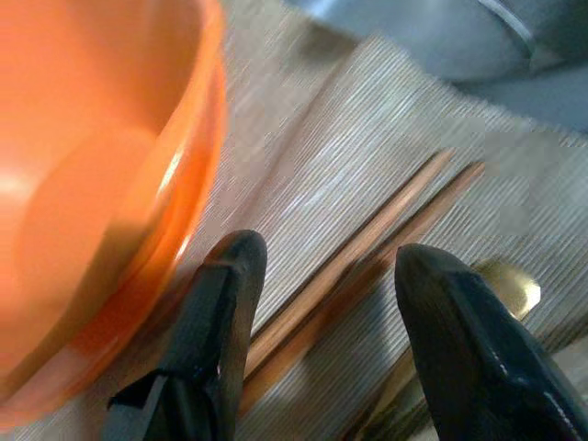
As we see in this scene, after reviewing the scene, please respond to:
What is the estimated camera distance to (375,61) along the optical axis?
15.2cm

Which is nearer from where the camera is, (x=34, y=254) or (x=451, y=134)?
(x=451, y=134)

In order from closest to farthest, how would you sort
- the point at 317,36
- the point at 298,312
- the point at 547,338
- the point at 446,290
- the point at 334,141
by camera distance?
the point at 446,290 < the point at 547,338 < the point at 298,312 < the point at 334,141 < the point at 317,36

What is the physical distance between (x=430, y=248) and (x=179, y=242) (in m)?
0.092

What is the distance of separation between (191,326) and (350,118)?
10.7 centimetres

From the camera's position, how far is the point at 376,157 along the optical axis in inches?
5.36

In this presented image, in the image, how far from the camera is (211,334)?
0.209ft

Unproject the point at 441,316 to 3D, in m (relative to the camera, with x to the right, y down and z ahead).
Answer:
(0.028, 0.018, 0.074)

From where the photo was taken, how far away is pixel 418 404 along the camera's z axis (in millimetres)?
102

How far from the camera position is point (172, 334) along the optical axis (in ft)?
0.213

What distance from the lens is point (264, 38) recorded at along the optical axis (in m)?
0.183

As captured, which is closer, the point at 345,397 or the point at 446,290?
the point at 446,290

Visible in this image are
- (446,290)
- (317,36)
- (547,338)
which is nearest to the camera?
(446,290)

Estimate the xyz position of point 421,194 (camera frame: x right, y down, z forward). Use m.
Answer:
(0.041, -0.010, 0.126)

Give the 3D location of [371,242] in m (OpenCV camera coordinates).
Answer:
(0.024, 0.006, 0.126)

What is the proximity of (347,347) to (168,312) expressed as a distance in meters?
0.068

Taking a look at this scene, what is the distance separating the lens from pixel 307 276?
12.7 centimetres

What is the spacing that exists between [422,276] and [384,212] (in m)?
0.045

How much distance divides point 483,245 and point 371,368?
0.166 feet

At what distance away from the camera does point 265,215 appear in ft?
0.463

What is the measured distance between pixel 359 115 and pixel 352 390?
0.098 metres

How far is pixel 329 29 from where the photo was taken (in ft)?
0.553

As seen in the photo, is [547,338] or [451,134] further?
[451,134]
